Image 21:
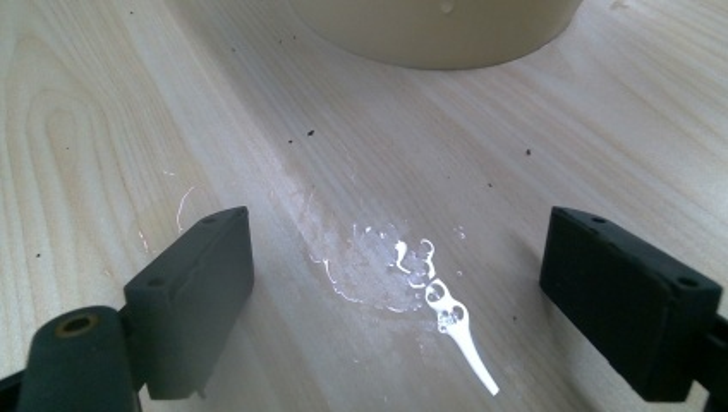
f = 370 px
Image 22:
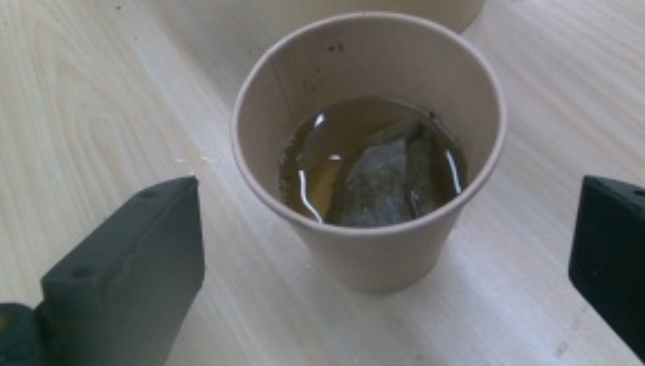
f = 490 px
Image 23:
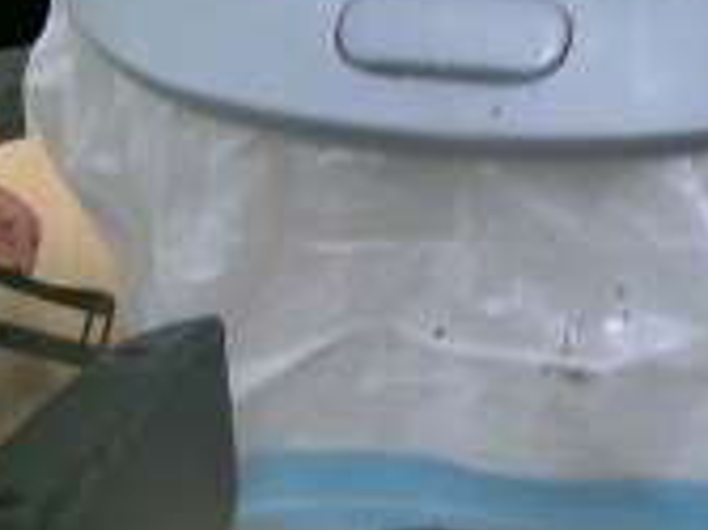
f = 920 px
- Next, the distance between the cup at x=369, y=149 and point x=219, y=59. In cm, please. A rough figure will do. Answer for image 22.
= 13
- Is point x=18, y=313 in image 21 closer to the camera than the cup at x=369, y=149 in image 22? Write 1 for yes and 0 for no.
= 1
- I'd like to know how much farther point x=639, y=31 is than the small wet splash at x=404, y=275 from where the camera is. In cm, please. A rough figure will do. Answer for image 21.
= 5
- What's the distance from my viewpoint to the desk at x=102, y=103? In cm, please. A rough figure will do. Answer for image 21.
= 14
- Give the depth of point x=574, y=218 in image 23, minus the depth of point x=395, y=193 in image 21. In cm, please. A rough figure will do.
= 4
